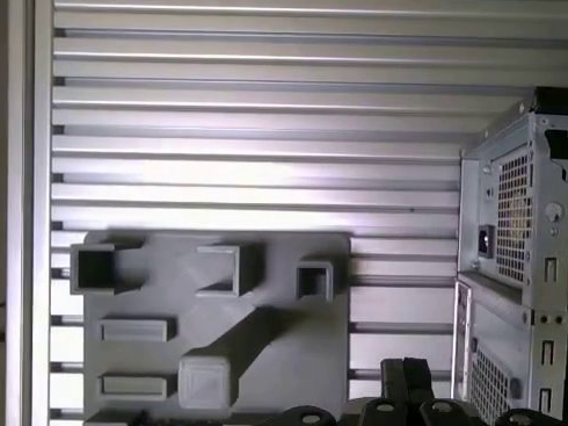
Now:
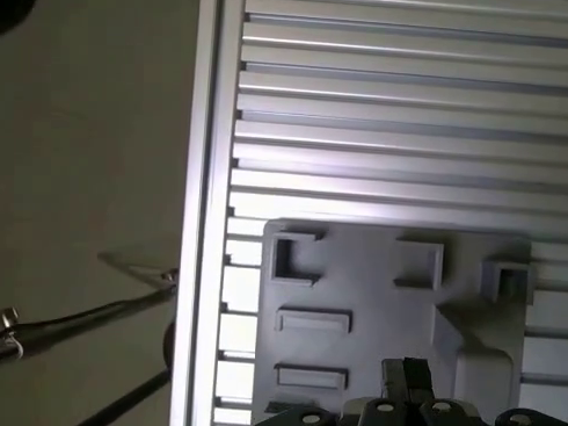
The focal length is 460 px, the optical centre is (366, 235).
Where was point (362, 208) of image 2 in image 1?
[181, 214]
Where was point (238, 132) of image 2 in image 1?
[56, 148]
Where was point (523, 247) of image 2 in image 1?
[340, 244]
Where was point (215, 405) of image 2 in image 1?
[50, 418]
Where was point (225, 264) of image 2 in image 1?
[52, 277]
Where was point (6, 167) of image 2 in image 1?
out of view
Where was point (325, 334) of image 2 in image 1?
[145, 342]
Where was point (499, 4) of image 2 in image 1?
[304, 4]
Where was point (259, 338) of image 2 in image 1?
[85, 348]
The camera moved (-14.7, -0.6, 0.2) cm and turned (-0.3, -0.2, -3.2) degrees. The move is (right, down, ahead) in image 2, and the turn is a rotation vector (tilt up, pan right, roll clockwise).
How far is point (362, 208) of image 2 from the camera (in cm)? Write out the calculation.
In image 1: (181, 214)
Lens distortion: small
With the camera's turn undone = (181, 214) rotated by (0.3, 0.2, 3.2) degrees = (184, 201)
Shift in x = 184 - 362 = -178 px
Pixels from centre = 184 - 366 = -182 px
Depth = (focal length × move right - pixels from centre × move ahead) / shift = (460 × (-14.7) - (-182) × 0.2) / (-178) = (-6762 - (-36.4)) / (-178) = -6725.6 / (-178) = 37.8 cm
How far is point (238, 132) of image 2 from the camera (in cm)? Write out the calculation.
In image 1: (56, 148)
Lens distortion: small
With the camera's turn undone = (56, 148) rotated by (0.3, 0.2, 3.2) degrees = (63, 129)
Shift in x = 63 - 238 = -175 px
Pixels from centre = 63 - 366 = -303 px
Depth = (focal length × move right - pixels from centre × move ahead) / shift = (460 × (-14.7) - (-303) × 0.2) / (-175) = (-6762 - (-60.6)) / (-175) = -6701.4 / (-175) = 38.3 cm
